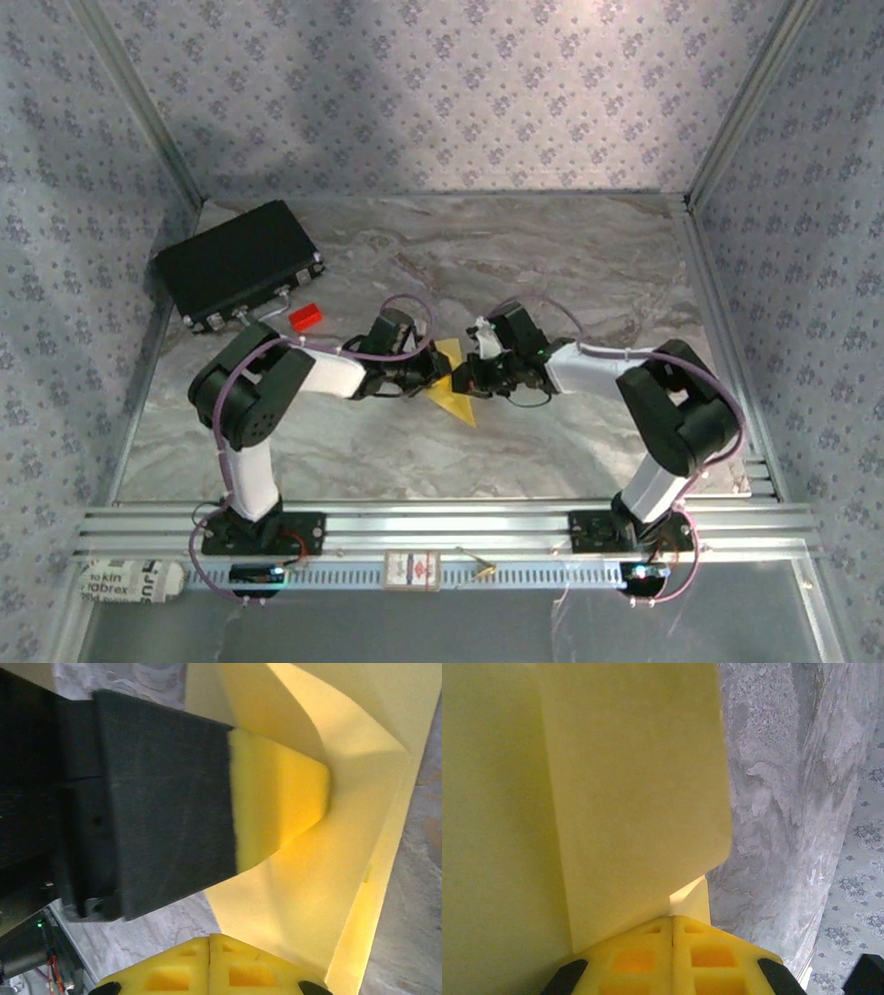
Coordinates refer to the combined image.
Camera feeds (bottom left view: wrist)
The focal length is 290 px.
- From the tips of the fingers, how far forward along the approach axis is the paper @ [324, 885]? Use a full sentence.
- The forward offset of the paper @ [324, 885] from the gripper's fingertips along the tool axis is 1.4cm.
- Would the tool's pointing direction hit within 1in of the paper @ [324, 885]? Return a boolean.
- False
